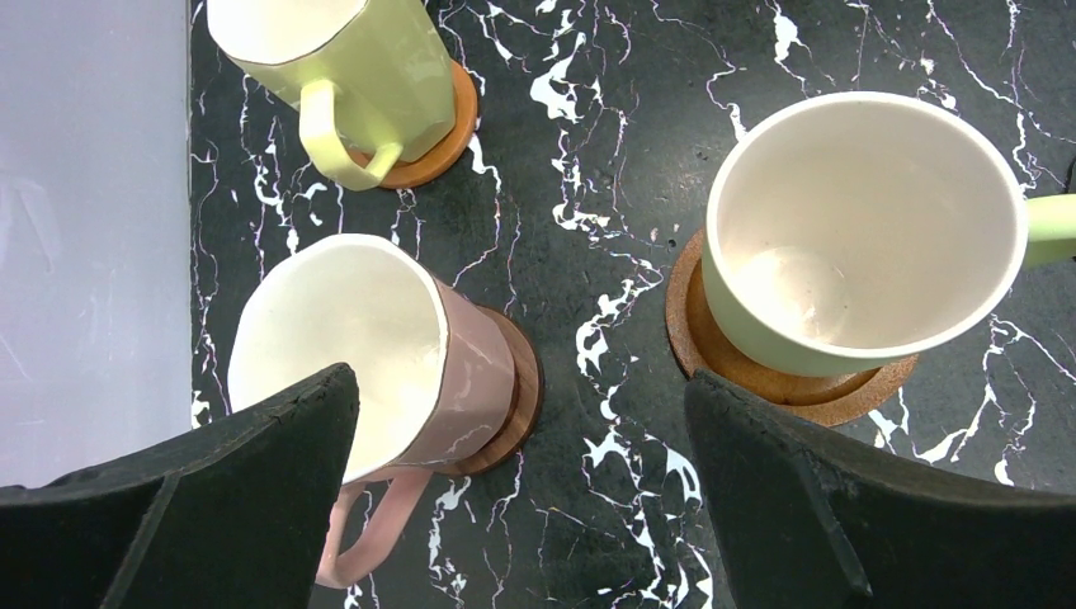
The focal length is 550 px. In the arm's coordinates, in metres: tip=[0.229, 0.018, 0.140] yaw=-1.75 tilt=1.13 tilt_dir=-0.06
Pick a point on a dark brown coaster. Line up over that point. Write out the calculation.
Dark brown coaster: at (528, 392)
Going straight down, the gripper lands at: (586, 404)
Error right in the picture ≈ -0.029 m
Error up in the picture ≈ 0.006 m
Picture right, in the arm's axes = (cos(yaw), sin(yaw)) = (cos(-1.75), sin(-1.75)) = (-0.178, -0.984)
Picture up, in the arm's axes = (-sin(yaw), cos(yaw)) = (0.984, -0.178)
Move = error right · picture right + error up · picture up = -0.029 · (-0.178, -0.984) + 0.006 · (0.984, -0.178) = (0.011, 0.027) m
New position = tip + move = (0.229, 0.018) + (0.011, 0.027) = (0.240, 0.045) m
Length of the move = √(0.011² + 0.027²) = 0.029 m
Lined up to begin with (within 0.02 m)? 0.029 ≥ 0.02, so no
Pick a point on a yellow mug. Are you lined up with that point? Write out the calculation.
Yellow mug: at (345, 56)
Going straight down, the gripper lands at: (586, 404)
Error right in the picture ≈ -0.080 m
Error up in the picture ≈ 0.135 m
Picture right, in the arm's axes = (cos(yaw), sin(yaw)) = (cos(-1.75), sin(-1.75)) = (-0.178, -0.984)
Picture up, in the arm's axes = (-sin(yaw), cos(yaw)) = (0.984, -0.178)
Move = error right · picture right + error up · picture up = -0.080 · (-0.178, -0.984) + 0.135 · (0.984, -0.178) = (0.147, 0.055) m
New position = tip + move = (0.229, 0.018) + (0.147, 0.055) = (0.376, 0.073) m
Length of the move = √(0.147² + 0.055²) = 0.157 m
Lined up (within 0.02 m)? 0.157 ≥ 0.02, so no
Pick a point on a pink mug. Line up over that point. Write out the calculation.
Pink mug: at (349, 305)
Going straight down, the gripper lands at: (586, 404)
Error right in the picture ≈ -0.077 m
Error up in the picture ≈ 0.033 m
Picture right, in the arm's axes = (cos(yaw), sin(yaw)) = (cos(-1.75), sin(-1.75)) = (-0.178, -0.984)
Picture up, in the arm's axes = (-sin(yaw), cos(yaw)) = (0.984, -0.178)
Move = error right · picture right + error up · picture up = -0.077 · (-0.178, -0.984) + 0.033 · (0.984, -0.178) = (0.046, 0.070) m
New position = tip + move = (0.229, 0.018) + (0.046, 0.070) = (0.275, 0.088) m
Length of the move = √(0.046² + 0.070²) = 0.084 m
Lined up to begin with (within 0.02 m)? 0.084 ≥ 0.02, so no
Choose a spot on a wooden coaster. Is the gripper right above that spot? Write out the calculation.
Wooden coaster: at (827, 400)
Going straight down, the gripper lands at: (586, 404)
Error right in the picture ≈ 0.107 m
Error up in the picture ≈ -0.001 m
Picture right, in the arm's axes = (cos(yaw), sin(yaw)) = (cos(-1.75), sin(-1.75)) = (-0.178, -0.984)
Picture up, in the arm's axes = (-sin(yaw), cos(yaw)) = (0.984, -0.178)
Move = error right · picture right + error up · picture up = 0.107 · (-0.178, -0.984) + (-0.001) · (0.984, -0.178) = (-0.020, -0.105) m
New position = tip + move = (0.229, 0.018) + (-0.020, -0.105) = (0.209, -0.087) m
Length of the move = √((-0.020)² + (-0.105)²) = 0.107 m
Lined up (within 0.02 m)? 0.107 ≥ 0.02, so no
